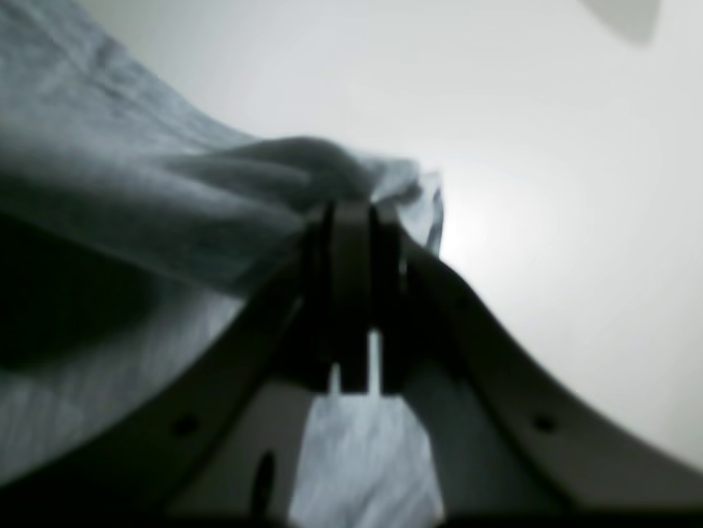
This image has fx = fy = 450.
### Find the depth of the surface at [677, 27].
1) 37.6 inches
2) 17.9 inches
2

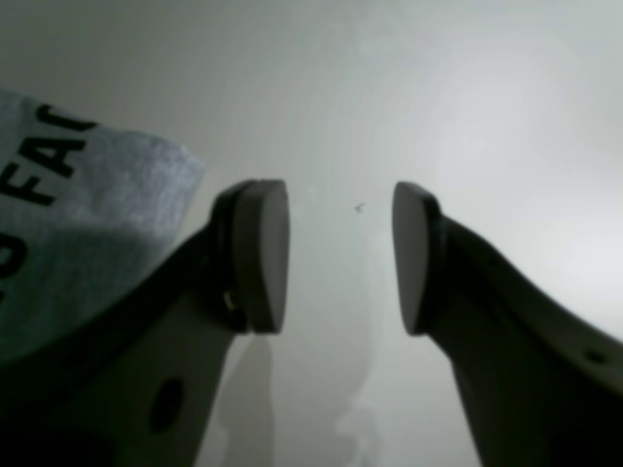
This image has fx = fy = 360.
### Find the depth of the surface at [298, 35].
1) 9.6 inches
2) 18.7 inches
1

